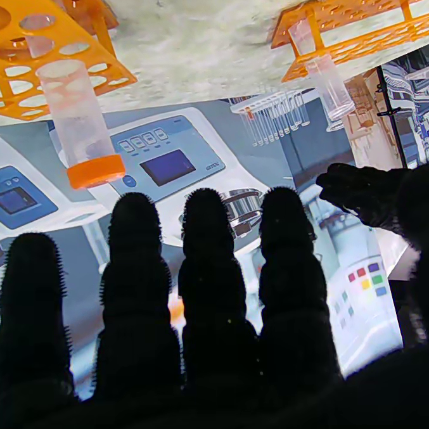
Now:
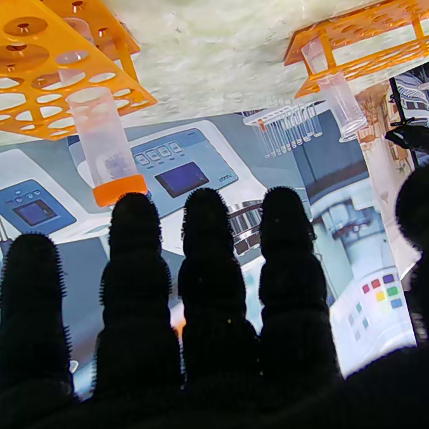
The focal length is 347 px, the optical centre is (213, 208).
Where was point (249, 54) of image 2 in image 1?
[234, 34]
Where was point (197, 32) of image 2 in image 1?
[179, 8]
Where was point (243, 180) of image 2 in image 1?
[230, 169]
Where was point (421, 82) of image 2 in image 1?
[406, 73]
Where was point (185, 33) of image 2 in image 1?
[167, 8]
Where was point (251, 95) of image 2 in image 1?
[237, 80]
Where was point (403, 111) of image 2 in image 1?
[389, 101]
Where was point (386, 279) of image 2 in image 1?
[371, 268]
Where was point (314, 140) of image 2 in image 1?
[301, 129]
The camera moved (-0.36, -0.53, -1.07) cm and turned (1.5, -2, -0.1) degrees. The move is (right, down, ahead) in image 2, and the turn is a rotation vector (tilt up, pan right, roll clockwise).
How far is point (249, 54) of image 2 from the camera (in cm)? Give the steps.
Match in image 1: (234, 34)
Lens distortion: small
Corrected for the turn = (234, 34) rotated by (-1.5, 2, 0.1) degrees = (246, 45)
Disparity in y = 45 − 54 = -9 px, too small to triangulate
Depth ≈ 40.7 cm
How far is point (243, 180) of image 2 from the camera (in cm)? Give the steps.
Match in image 1: (230, 169)
Lens distortion: small
Corrected for the turn = (230, 169) rotated by (-1.5, 2, 0.1) degrees = (242, 178)
Disparity in y = 178 − 180 = -2 px, too small to triangulate
Depth ≈ 95.3 cm
